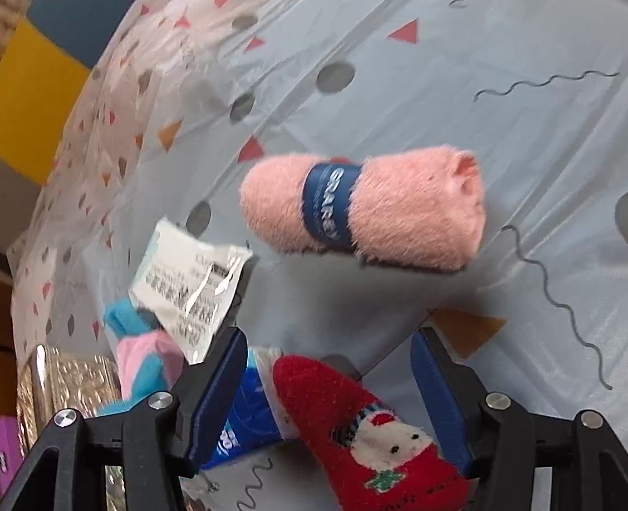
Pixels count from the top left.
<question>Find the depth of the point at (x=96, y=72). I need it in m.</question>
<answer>0.530 m</answer>
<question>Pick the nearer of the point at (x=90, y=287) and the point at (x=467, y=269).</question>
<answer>The point at (x=467, y=269)</answer>
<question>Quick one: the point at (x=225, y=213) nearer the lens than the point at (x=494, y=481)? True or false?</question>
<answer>False</answer>
